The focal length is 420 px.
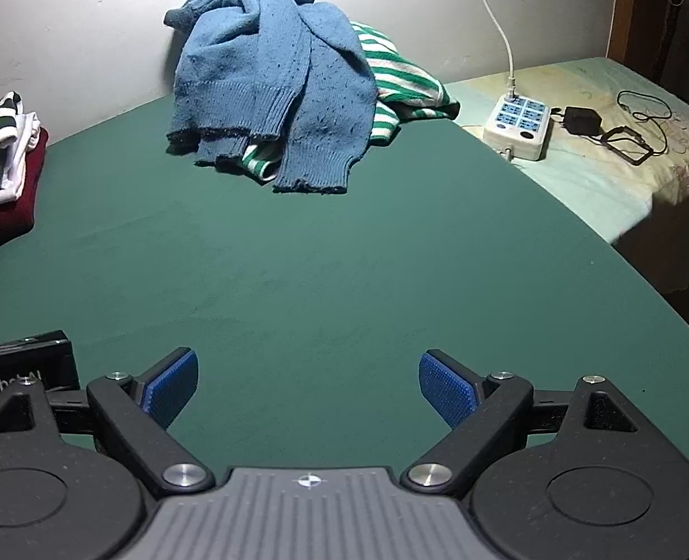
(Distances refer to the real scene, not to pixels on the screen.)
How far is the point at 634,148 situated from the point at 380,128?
22.62 inches

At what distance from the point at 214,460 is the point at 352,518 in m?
0.199

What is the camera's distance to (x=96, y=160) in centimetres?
45.6

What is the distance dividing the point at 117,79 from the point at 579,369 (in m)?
0.673

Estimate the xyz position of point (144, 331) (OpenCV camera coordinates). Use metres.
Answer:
(-0.144, 0.039, 0.278)

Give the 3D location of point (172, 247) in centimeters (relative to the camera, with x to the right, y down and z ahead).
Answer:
(-14.6, -2.6, 33.5)

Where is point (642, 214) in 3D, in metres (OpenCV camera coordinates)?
(0.462, -0.090, 0.521)

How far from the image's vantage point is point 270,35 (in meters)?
0.380

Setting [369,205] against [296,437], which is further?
[369,205]

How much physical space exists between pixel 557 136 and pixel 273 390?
671mm

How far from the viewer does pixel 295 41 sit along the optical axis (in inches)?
15.41

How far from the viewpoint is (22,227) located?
14.27 inches

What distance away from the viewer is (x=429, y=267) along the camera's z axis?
0.307 meters

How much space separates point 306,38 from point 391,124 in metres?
0.136

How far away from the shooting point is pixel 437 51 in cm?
75.2

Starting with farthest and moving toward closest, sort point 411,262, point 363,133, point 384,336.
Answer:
point 363,133 > point 411,262 > point 384,336

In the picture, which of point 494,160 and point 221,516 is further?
point 494,160

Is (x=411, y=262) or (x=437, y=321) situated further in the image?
(x=411, y=262)

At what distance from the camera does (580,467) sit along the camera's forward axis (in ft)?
0.183

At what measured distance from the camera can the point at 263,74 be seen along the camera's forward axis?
370 millimetres

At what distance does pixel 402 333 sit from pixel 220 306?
13.0 centimetres

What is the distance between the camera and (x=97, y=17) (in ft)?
1.420

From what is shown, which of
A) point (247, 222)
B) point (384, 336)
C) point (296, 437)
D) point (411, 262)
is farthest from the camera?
point (247, 222)
